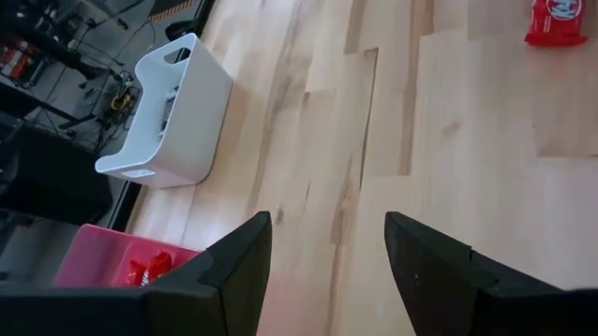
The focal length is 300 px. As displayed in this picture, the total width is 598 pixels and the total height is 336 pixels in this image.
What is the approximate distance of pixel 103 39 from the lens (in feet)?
12.401

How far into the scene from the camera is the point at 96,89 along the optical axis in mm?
3061

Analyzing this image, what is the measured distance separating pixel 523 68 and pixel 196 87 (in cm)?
34.5

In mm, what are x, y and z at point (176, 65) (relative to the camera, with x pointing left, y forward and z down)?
(189, 470, -158)

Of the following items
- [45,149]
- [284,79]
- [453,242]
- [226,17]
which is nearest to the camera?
[453,242]

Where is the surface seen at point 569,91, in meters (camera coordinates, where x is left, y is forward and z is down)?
(-0.200, 0.221, -0.057)

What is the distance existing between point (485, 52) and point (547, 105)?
0.073 meters

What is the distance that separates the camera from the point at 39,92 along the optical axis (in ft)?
13.417

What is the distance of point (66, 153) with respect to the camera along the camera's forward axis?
2.220 meters

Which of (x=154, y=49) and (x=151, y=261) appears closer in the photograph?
(x=151, y=261)

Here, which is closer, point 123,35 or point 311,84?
point 311,84

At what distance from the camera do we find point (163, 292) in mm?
39

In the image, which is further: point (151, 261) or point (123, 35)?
point (123, 35)

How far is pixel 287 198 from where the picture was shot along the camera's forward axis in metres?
0.316

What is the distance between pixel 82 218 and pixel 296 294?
2388mm

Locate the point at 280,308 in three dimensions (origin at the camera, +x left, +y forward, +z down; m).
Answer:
(0.017, 0.270, 0.126)

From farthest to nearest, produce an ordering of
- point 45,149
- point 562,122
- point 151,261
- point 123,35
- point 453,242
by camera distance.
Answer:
point 123,35, point 45,149, point 151,261, point 562,122, point 453,242

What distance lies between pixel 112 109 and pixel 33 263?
1.418 m

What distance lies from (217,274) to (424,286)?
52 mm

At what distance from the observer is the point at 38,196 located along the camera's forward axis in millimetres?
1862

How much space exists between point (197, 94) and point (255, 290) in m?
0.349

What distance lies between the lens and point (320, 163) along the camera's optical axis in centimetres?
31.3

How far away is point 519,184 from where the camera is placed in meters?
0.213
